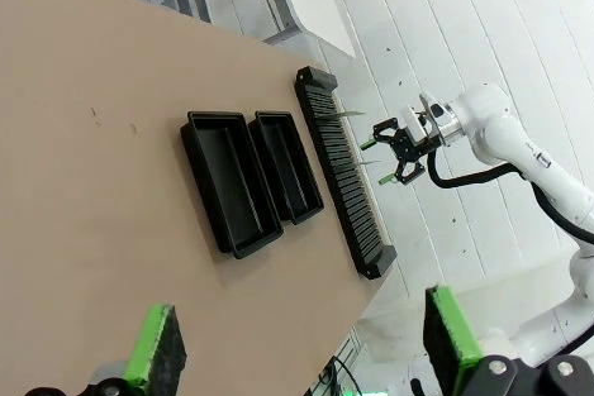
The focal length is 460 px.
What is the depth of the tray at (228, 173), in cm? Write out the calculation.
Real size: about 18.9 cm
Edge pixels: (207, 113), (254, 251)
Size in pixels = sqrt((254 - 207)^2 + (251 - 113)^2) = 146 px
Depth = focal length * real size / size in pixels = 460 * 18.9 / 146 = 59.5 cm
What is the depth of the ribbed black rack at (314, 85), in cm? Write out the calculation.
Real size: about 47.7 cm
Edge pixels: (309, 67), (380, 274)
Size in pixels = sqrt((380 - 309)^2 + (274 - 67)^2) = 219 px
Depth = focal length * real size / size in pixels = 460 * 47.7 / 219 = 100.2 cm
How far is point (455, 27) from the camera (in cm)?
202.0
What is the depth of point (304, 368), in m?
0.63
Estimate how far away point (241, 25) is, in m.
2.47
